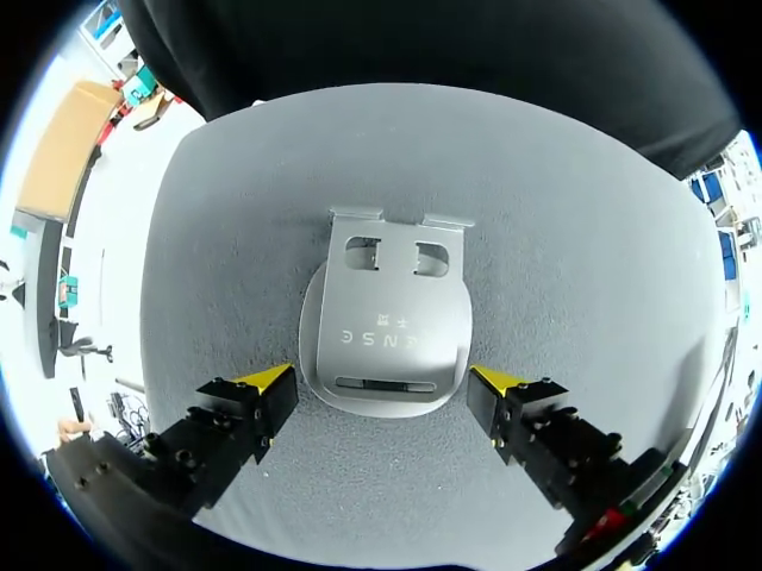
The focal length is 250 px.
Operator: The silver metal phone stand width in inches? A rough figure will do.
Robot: 3
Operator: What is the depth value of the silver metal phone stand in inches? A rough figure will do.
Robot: 4
